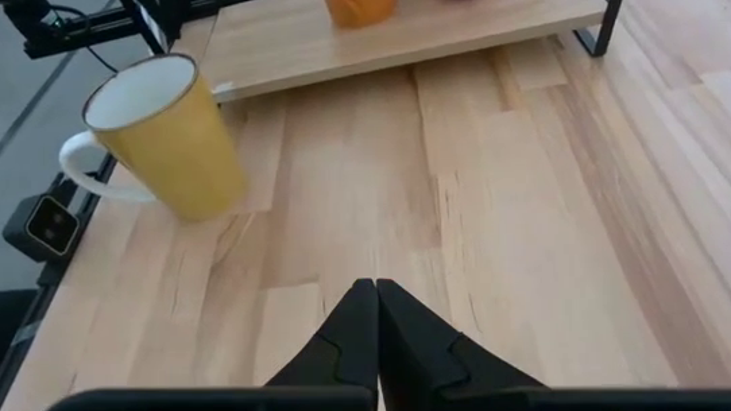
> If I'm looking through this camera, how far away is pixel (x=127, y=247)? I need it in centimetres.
38.5 cm
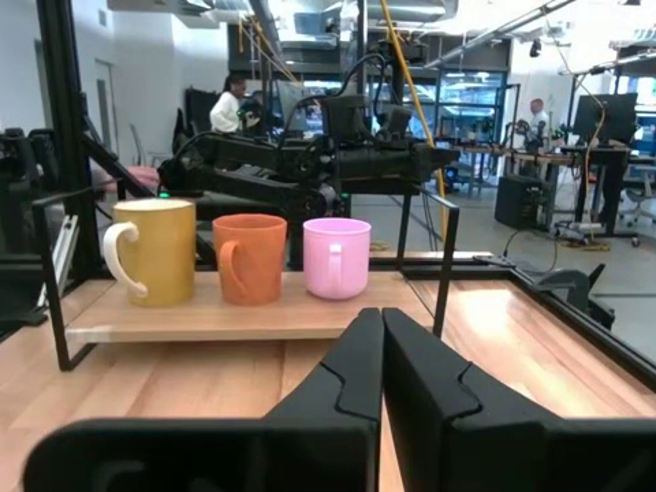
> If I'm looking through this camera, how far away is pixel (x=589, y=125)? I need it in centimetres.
415.3 cm
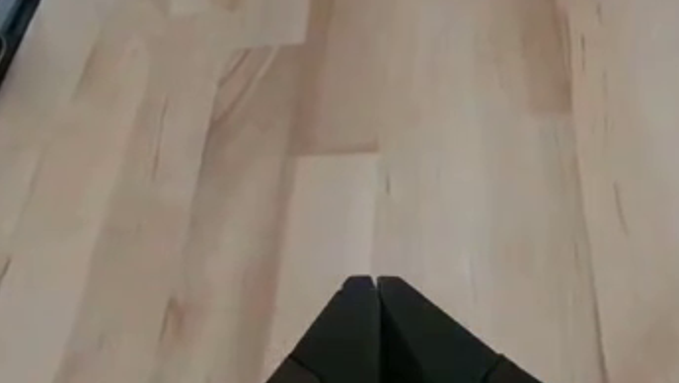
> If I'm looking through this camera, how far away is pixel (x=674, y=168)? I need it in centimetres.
28.6 cm
